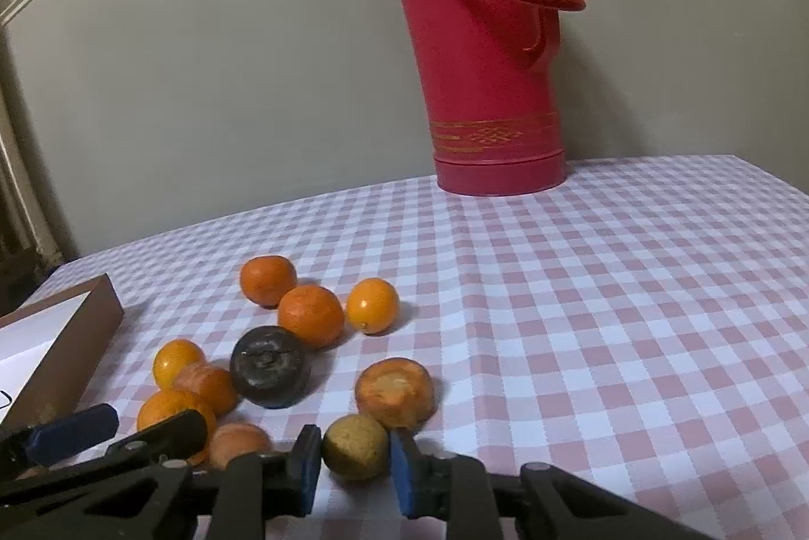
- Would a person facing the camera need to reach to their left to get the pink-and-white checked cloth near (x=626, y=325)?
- yes
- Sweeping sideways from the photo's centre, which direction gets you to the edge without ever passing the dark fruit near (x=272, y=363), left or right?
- right
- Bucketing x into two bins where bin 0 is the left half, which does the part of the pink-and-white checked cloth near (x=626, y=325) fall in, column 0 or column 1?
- column 1
